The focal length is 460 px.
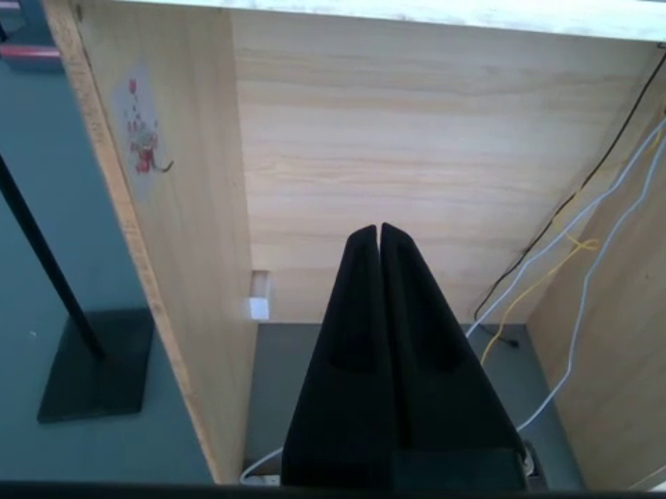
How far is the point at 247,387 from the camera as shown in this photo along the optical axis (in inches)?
39.52

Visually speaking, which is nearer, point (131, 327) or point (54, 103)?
point (131, 327)

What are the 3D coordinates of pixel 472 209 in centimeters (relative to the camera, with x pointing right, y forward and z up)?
(28.5, 93.9, 7.9)

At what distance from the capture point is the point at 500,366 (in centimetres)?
112.9

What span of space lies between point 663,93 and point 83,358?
124.2cm

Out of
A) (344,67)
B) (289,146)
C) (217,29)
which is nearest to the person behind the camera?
(217,29)

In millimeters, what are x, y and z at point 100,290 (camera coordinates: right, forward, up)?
(-570, 1163, -102)

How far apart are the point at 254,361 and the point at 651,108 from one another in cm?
93.3

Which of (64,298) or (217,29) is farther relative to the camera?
(64,298)

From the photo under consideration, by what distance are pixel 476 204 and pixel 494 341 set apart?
419 mm

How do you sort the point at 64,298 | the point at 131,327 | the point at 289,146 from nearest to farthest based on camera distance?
the point at 289,146 → the point at 64,298 → the point at 131,327

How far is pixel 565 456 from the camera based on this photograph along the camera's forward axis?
0.998m

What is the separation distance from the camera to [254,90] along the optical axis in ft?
2.444

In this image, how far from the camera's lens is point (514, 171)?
2.872 ft

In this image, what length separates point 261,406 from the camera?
102.4 centimetres

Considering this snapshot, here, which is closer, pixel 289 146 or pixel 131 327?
pixel 289 146

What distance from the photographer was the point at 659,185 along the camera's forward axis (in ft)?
2.574

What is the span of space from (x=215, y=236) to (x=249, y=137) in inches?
10.07

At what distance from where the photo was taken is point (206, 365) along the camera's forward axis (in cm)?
57.6

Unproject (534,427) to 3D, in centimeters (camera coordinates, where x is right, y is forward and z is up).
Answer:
(46.2, 103.9, -40.7)

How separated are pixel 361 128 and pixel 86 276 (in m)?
0.814

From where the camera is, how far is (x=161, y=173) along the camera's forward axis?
0.385m

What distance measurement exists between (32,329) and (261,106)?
780mm
